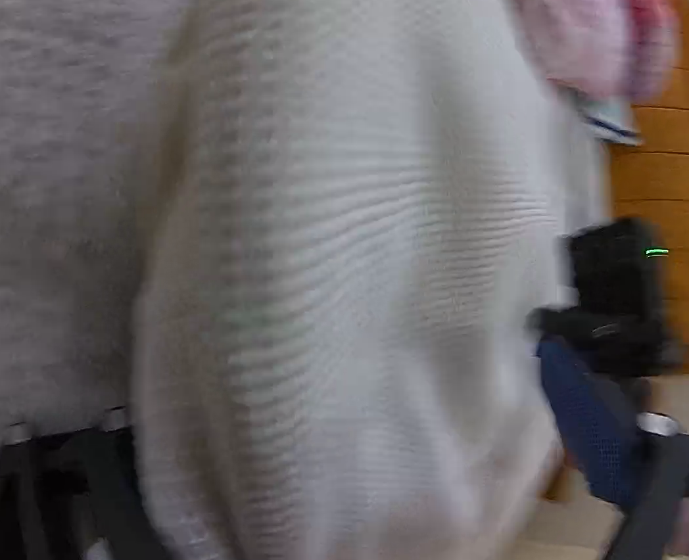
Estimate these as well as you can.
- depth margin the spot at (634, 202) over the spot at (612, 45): 0.685 meters
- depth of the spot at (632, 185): 1.211 meters
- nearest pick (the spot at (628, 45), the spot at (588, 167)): The spot at (628, 45)
